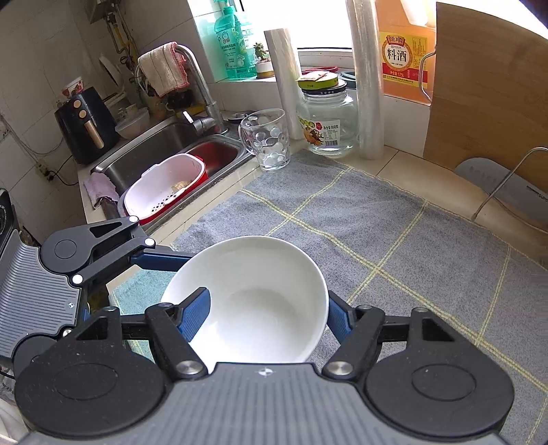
the tiled kitchen worktop at [404, 171] camera distance:
15.1 inches
the jar at [327, 118] distance from viewpoint:
15.4 inches
the spot at [249, 128] depth:
15.7 inches
distance from the spot at [79, 66] to the grey checked mat at [394, 240]:
72.5 inches
estimated depth of the white bowl at [253, 301]:
6.4 inches
